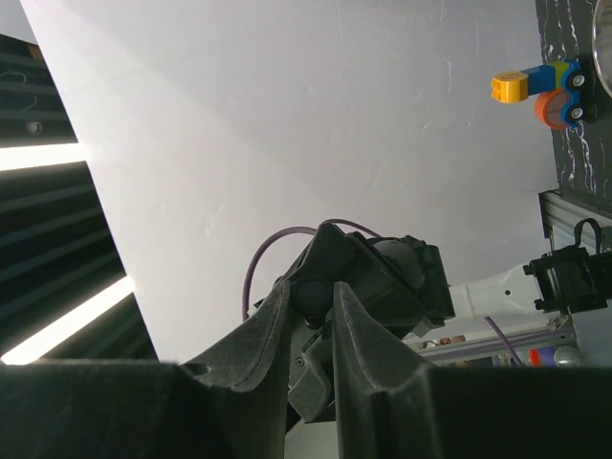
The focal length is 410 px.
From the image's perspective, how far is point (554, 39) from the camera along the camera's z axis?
2.111 ft

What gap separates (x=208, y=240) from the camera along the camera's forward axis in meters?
0.945

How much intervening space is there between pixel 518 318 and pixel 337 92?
620mm

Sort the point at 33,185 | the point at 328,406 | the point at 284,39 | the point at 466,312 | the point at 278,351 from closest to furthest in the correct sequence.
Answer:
the point at 278,351 < the point at 328,406 < the point at 466,312 < the point at 284,39 < the point at 33,185

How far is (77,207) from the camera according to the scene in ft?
8.141

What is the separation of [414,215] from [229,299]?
466 millimetres

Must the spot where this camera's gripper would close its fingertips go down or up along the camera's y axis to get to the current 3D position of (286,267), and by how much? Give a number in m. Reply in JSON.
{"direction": "down", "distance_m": 0.063}

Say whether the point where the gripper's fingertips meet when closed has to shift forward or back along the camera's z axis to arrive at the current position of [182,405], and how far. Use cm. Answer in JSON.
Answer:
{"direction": "back", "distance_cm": 11.4}

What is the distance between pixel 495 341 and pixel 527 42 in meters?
0.608

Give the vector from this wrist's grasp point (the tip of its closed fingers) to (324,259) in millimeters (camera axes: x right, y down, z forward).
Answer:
(7, -5, 71)

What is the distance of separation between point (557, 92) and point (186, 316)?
88.5 cm

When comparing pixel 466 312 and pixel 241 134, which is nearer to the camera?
pixel 466 312

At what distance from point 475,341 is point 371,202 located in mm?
389

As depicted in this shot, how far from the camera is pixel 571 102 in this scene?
23.36 inches

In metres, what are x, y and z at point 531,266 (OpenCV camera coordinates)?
(0.297, 0.049, 0.534)

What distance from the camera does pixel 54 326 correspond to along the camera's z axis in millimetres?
2144

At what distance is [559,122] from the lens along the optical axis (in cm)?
61.9

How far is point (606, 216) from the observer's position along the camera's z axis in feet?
1.984

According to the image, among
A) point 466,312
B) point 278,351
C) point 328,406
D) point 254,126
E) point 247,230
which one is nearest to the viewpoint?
point 278,351

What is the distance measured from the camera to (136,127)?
0.892m

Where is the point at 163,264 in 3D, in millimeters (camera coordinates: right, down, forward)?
(-336, 82, 980)

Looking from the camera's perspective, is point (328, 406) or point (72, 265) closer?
point (328, 406)

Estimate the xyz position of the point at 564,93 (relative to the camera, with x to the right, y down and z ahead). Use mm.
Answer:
(381, -201, 596)

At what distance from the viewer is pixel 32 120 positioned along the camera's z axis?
228.6 centimetres

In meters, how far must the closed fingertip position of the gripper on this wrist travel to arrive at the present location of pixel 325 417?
0.137

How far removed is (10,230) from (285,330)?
8.169ft

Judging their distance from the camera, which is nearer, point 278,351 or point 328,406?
point 278,351
